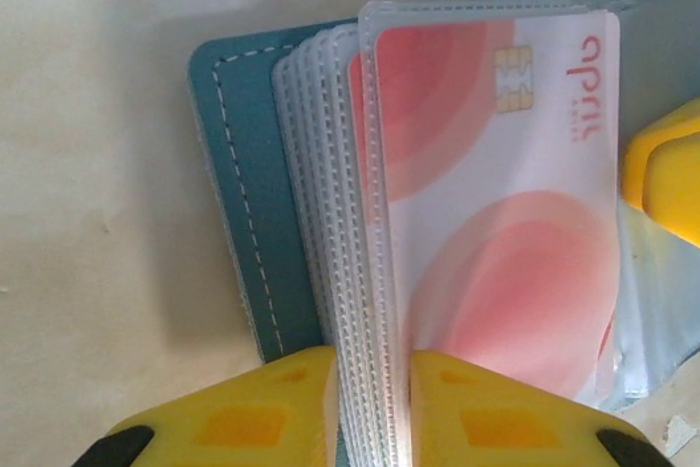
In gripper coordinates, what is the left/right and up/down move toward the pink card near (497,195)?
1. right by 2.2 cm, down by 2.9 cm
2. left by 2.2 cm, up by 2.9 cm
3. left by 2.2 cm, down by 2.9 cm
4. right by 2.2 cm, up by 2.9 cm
4
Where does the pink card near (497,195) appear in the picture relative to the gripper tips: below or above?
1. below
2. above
2
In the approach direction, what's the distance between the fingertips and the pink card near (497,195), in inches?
0.6 in
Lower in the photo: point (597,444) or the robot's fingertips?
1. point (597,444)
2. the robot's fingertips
1
